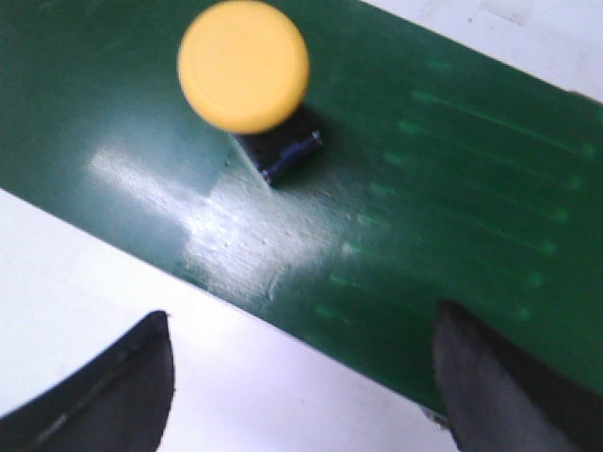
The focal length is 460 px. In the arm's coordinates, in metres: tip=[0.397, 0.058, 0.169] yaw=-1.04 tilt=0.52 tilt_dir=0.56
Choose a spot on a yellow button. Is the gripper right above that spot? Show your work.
Yellow button: pixel (243, 61)
Spot straight below the gripper: (312, 321)
Gap right in the image ~ -0.016 m
Gap up in the image ~ 0.072 m
Image right, in the arm's axes = (cos(yaw), sin(yaw)) = (cos(-1.04), sin(-1.04)) = (0.506, -0.862)
Image up, in the arm's axes = (-sin(yaw), cos(yaw)) = (0.862, 0.506)
Move = gap right * image right + gap up * image up = -0.016 * (0.506, -0.862) + 0.072 * (0.862, 0.506) = (0.054, 0.050) m
Goal = tip + move = (0.397, 0.058) + (0.054, 0.050) = (0.451, 0.108) m
Distance to move = sqrt(0.054**2 + 0.050**2) = 0.074 m
Lined up (within 0.02 m)? 0.074 >= 0.02, so no
